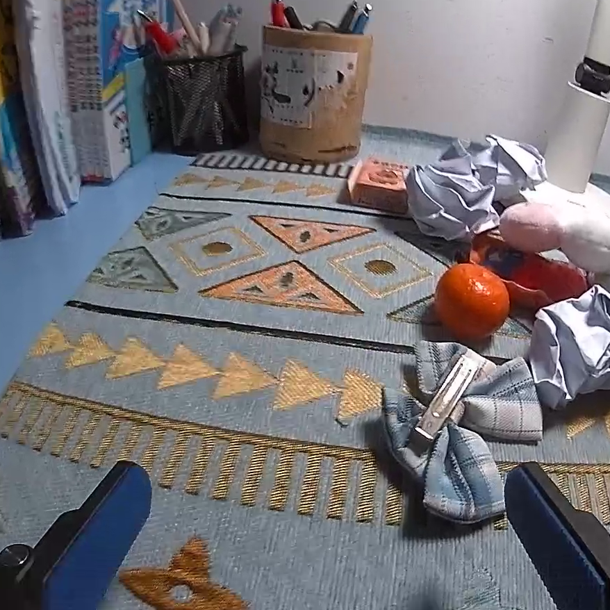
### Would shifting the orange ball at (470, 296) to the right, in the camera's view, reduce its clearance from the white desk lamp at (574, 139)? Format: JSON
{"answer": "yes"}

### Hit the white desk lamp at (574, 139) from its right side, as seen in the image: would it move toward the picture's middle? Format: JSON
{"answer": "yes"}

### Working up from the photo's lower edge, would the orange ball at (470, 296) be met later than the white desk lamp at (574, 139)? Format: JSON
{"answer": "no"}

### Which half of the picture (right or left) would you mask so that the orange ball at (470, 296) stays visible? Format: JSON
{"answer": "left"}

